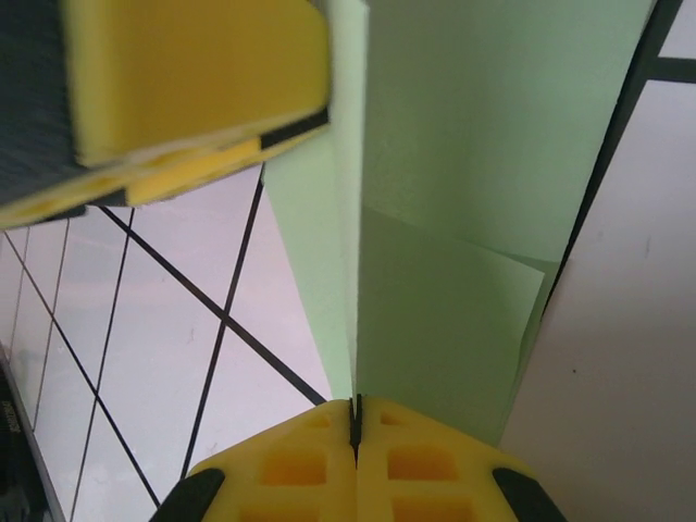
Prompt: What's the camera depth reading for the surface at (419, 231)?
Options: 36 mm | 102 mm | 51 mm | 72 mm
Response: 102 mm

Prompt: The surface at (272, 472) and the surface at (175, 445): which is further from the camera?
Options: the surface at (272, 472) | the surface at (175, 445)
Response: the surface at (175, 445)

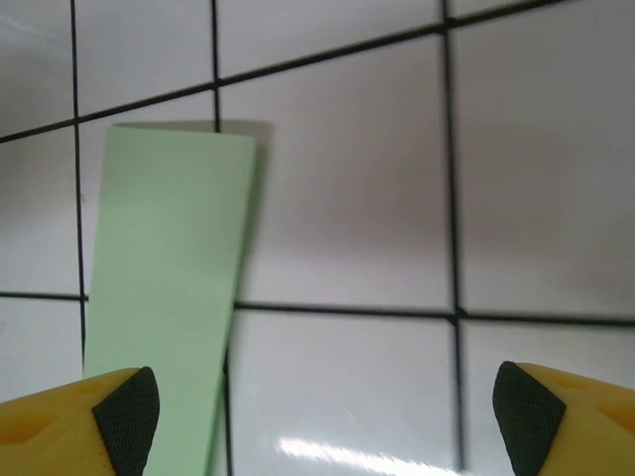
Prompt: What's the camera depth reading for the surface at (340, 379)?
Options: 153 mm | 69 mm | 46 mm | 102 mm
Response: 153 mm

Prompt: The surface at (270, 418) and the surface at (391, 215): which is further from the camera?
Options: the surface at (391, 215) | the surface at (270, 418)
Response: the surface at (270, 418)

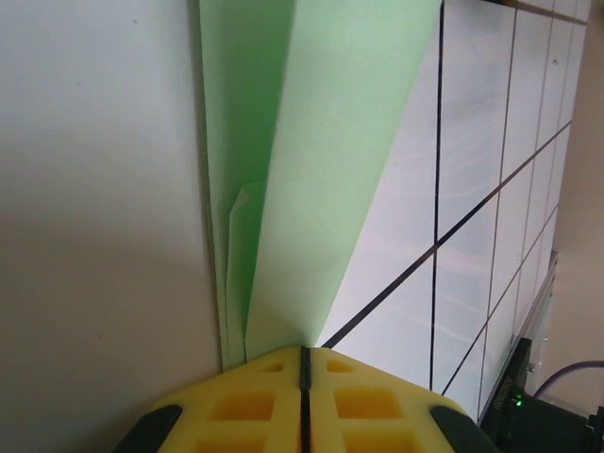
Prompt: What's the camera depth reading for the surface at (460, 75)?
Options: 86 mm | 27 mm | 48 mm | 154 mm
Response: 154 mm

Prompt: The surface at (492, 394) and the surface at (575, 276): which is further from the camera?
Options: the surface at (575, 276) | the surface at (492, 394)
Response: the surface at (575, 276)

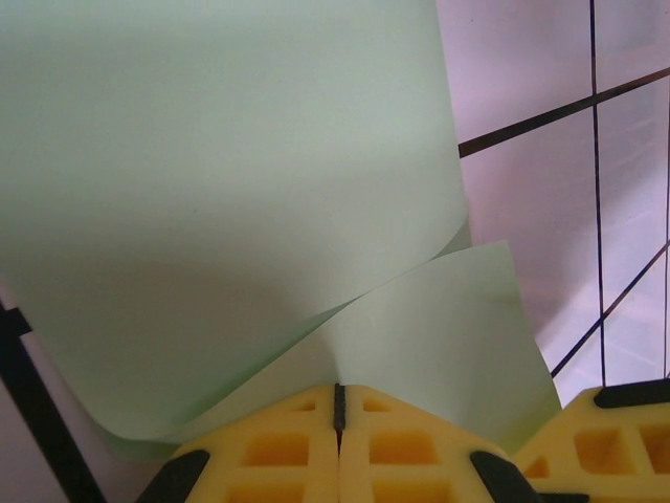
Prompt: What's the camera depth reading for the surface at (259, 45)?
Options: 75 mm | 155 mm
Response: 75 mm

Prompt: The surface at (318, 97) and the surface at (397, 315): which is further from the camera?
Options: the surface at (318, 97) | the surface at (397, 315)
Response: the surface at (397, 315)

